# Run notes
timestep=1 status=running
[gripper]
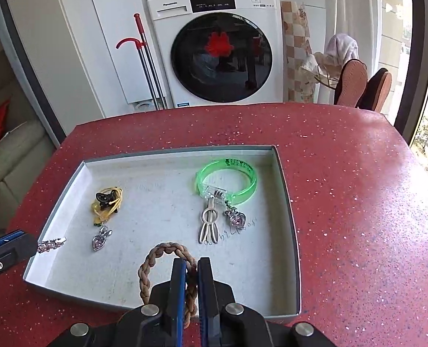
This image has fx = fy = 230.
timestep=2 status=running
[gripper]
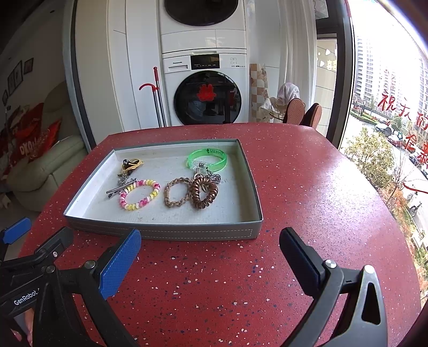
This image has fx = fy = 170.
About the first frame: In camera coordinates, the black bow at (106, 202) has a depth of 27.0 cm.
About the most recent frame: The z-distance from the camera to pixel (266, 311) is 11.9 cm.
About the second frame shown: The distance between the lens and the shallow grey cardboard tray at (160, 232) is 17.9 cm.
